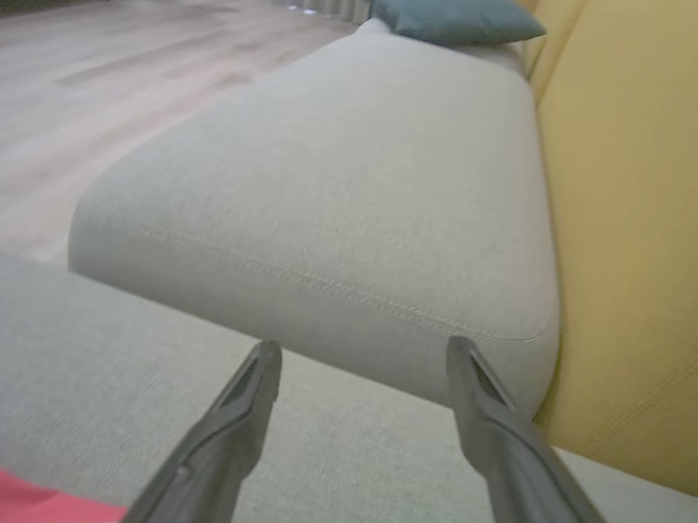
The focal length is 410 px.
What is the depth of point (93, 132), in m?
1.18
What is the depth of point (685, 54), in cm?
41.1
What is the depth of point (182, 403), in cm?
23.7
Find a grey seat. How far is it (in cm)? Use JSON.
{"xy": [61, 371], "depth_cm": 23.6}
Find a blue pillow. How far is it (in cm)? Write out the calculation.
Position in the image: (446, 15)
Endpoints: (374, 15), (530, 15)
Apparent size = 530 − 374 = 156 px
Physical size ≈ 47.4 cm
Distance from the camera = focal length × physical size / apparent size = 410 × 47.4 / 156 = 124.6 cm
